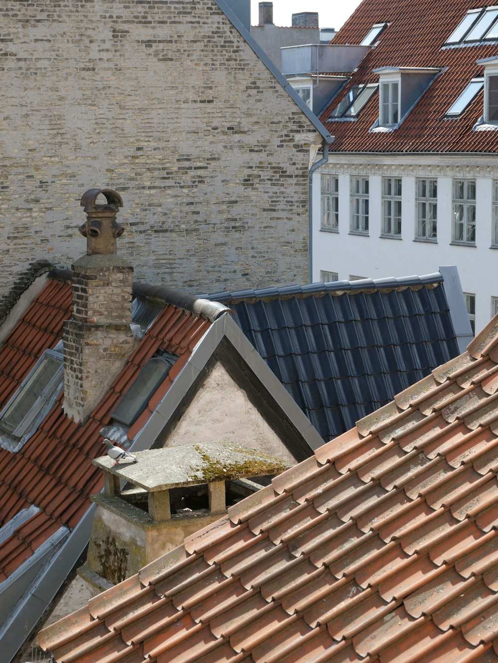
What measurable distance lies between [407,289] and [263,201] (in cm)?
334

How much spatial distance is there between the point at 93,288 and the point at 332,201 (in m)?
24.7

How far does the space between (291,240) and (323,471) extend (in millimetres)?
10214

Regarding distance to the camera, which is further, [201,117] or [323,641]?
[201,117]

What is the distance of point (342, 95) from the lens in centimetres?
3353

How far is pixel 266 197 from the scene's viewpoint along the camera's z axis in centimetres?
1480

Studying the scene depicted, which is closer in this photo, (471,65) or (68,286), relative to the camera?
(68,286)

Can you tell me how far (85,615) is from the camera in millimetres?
5070

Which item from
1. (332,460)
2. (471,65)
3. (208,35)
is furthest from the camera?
(471,65)

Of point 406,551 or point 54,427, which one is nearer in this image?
point 406,551

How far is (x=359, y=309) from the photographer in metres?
11.8

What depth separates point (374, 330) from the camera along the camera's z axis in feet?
38.3

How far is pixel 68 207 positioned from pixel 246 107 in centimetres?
288

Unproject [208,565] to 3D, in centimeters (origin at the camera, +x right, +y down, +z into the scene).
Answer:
(-19, 111, 496)

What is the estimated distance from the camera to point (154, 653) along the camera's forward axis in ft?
15.1

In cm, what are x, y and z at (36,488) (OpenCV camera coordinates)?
(-200, 148, 991)

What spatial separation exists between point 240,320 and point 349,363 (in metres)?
1.28

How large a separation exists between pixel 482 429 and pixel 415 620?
3.43ft

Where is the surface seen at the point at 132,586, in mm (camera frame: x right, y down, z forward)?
(-565, 1235, 5078)

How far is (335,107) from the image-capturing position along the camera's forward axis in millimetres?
33438

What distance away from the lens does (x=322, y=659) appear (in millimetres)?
4094

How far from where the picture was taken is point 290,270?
598 inches

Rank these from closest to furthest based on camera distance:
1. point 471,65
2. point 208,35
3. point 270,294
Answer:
point 270,294
point 208,35
point 471,65
